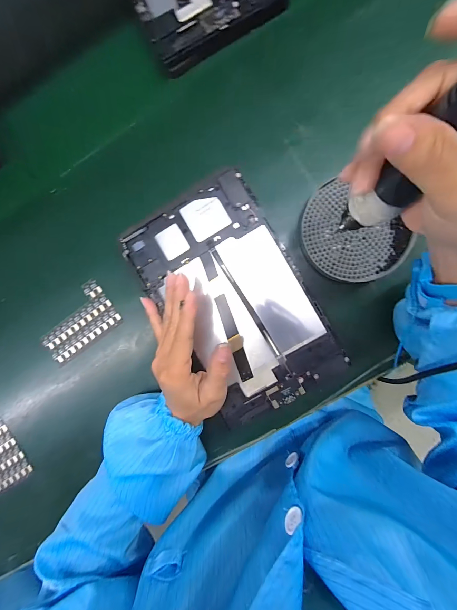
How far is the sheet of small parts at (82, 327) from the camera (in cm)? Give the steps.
Opposite edges: (43, 346), (109, 298)
Actual span ≈ 9.8 cm
Apparent span = sqrt((109 - 43)^2 + (346 - 298)^2) = 82 px
Focal length ≈ 270 px
Depth = focal length * actual span / apparent span = 270 * 9.8 / 82 = 32.3 cm
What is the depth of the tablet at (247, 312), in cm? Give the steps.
Opposite edges: (172, 201), (291, 403)
Actual span ≈ 25.0 cm
Apparent span = sqrt((291 - 172)^2 + (403 - 201)^2) = 234 px
Depth = focal length * actual span / apparent span = 270 * 25.0 / 234 = 28.8 cm
